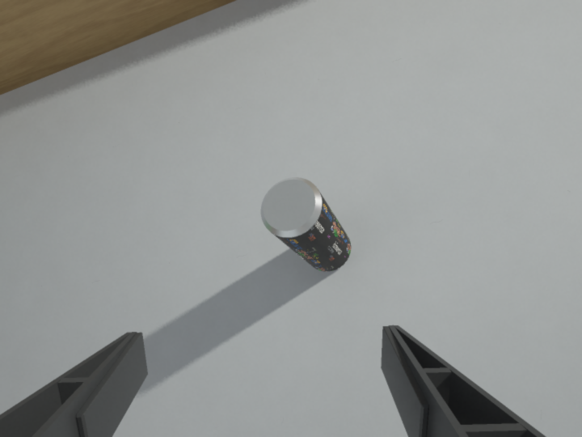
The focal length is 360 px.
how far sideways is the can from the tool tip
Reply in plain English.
For the can: 23 millimeters to the right.
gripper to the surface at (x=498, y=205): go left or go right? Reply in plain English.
From what I can see, right.
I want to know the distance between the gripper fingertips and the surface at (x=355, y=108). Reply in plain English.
It's 395 millimeters.
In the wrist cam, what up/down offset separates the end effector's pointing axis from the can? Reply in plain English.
Estimate: 4 millimeters up.
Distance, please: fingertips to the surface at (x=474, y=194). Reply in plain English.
Close to 327 millimeters.
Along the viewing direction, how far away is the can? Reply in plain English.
About 278 millimeters.
